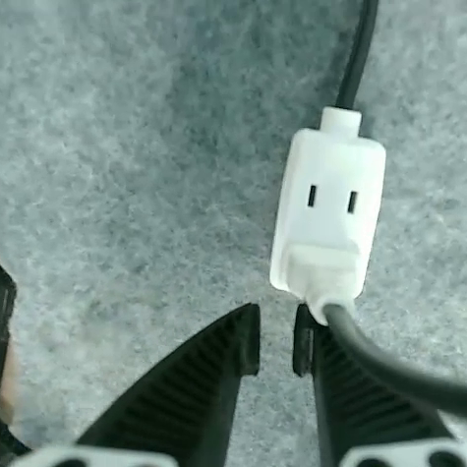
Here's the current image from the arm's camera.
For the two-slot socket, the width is 2.9 cm.
